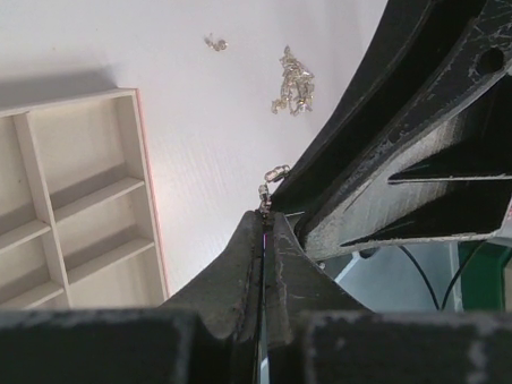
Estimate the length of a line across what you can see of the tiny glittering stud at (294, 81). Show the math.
True size ≈ 6.3 cm
Opposite edges: (291, 114), (297, 60)
Apparent size = sqrt((297 - 291)^2 + (114 - 60)^2) = 54 px
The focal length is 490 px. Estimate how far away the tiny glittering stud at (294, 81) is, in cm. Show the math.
Depth = focal length * true size / apparent size = 490 * 6.3 / 54 = 57.2 cm
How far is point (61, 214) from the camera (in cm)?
35.2
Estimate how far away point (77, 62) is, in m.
0.369
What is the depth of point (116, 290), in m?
0.410
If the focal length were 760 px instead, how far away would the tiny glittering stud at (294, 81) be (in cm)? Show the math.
Depth = focal length * true size / apparent size = 760 * 6.3 / 54 = 88.7 cm
